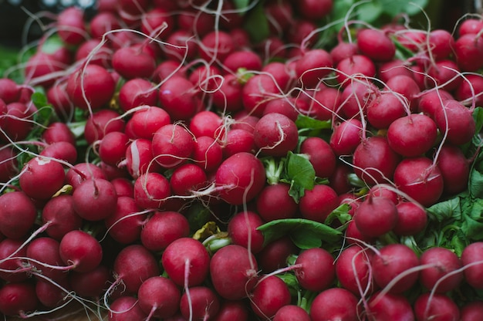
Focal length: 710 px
Camera distance of the red radish at (233, 272)?
A. 17.2 inches B. 8.5 inches C. 34.9 inches D. 70.6 inches

A

How far away does the green leaf at (299, 232) sit from the point where this was shot?
A. 12.7 inches B. 18.5 inches

B

Guess how far the spot at pixel (292, 167) is from the lens.
A. 11.0 inches B. 30.8 inches C. 18.4 inches

C

How far is the spot at pixel (315, 62) from where the picture was taken?
A. 80.9 inches B. 20.3 inches C. 40.5 inches D. 10.1 inches

B

What is the depth value of the spot at pixel (313, 200)?
A. 10.8 inches B. 18.2 inches

B

The spot at pixel (279, 253) is less than 10 inches from camera, true?
A. No B. Yes

A

In the actual world, the red radish at (233, 272) is how far from the green leaf at (299, 232)?
A. 10.7 inches B. 2.3 inches C. 5.0 inches

B

